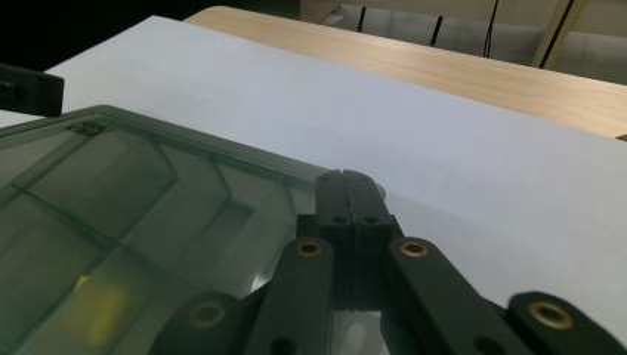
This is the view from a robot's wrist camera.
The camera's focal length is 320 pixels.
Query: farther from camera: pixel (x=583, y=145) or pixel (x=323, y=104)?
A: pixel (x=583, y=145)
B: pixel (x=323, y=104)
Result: B
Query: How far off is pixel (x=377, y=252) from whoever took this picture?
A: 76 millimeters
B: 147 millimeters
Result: A
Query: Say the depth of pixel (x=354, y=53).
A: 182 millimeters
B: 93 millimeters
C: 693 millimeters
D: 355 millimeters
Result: D
